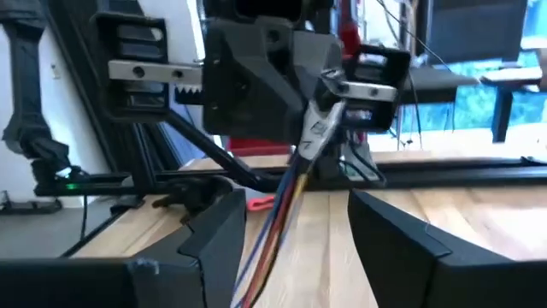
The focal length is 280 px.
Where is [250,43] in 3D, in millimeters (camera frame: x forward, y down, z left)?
(131, -52, 11)

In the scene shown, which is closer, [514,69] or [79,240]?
[79,240]

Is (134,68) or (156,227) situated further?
(156,227)

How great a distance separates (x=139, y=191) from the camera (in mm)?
528

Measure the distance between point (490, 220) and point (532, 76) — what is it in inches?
72.40

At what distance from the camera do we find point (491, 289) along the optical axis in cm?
4.6

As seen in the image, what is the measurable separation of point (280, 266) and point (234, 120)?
0.771 ft

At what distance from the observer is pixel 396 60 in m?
0.178

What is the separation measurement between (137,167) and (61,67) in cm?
204.1

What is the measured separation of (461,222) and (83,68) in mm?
2452

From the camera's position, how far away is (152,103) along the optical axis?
6.56 inches

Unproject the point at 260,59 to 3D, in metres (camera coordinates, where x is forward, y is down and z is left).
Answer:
(0.125, -0.043, 0.006)

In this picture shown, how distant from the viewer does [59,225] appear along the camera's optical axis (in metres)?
2.014

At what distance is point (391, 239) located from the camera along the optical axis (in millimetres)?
75

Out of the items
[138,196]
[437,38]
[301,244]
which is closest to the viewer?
[301,244]

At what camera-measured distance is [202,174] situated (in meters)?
0.550

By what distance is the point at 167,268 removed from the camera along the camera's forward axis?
0.137 feet

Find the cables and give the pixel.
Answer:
(281, 220)
